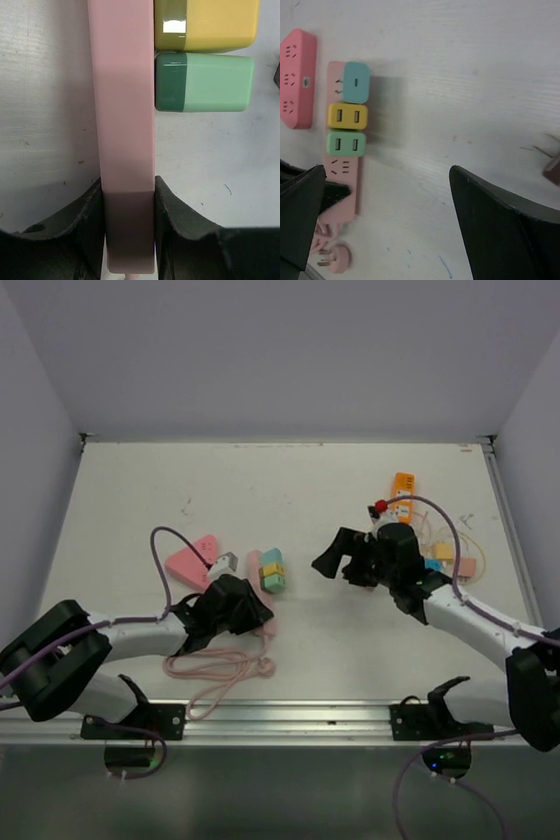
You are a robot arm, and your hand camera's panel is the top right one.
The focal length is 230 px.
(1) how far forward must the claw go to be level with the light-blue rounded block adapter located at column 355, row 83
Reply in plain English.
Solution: The forward distance from the fingertips along the gripper's axis to the light-blue rounded block adapter located at column 355, row 83 is 118 millimetres.
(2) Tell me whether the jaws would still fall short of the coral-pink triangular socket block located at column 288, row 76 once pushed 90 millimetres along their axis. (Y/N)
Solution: Y
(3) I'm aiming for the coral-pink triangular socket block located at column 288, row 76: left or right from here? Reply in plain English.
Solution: The coral-pink triangular socket block located at column 288, row 76 is positioned to the gripper's left.
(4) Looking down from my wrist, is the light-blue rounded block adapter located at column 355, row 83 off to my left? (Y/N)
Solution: Y
